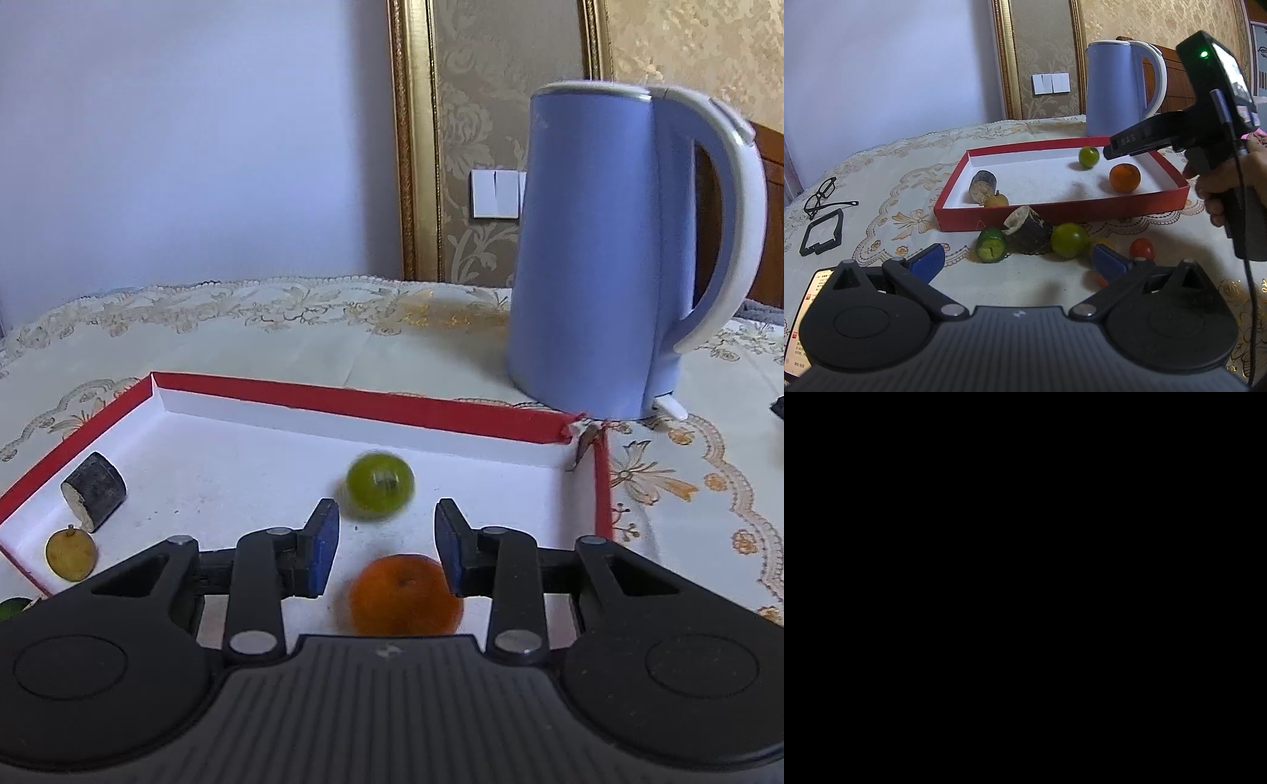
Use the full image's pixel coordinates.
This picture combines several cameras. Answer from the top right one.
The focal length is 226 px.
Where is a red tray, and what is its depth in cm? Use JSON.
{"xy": [1086, 213], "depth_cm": 23.7}
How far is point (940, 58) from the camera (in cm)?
82.6
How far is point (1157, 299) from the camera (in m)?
0.06
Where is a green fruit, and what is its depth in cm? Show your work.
Pixel: (1089, 157)
Opposite edges: (1080, 148), (1096, 164)
Size in pixels = √((1096 − 1080)² + (164 − 148)²) = 23 px
Actual size ≈ 3.5 cm
Distance = focal length × actual size / size in pixels = 226 × 3.5 / 23 = 34.4 cm
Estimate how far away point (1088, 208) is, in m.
0.23
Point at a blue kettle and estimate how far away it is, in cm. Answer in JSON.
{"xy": [1124, 90], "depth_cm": 40.3}
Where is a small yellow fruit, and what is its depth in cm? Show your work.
Pixel: (996, 200)
Opposite edges: (985, 200), (1007, 199)
Size in pixels = √((1007 − 985)² + (200 − 199)²) = 22 px
Actual size ≈ 2.7 cm
Distance = focal length × actual size / size in pixels = 226 × 2.7 / 22 = 27.7 cm
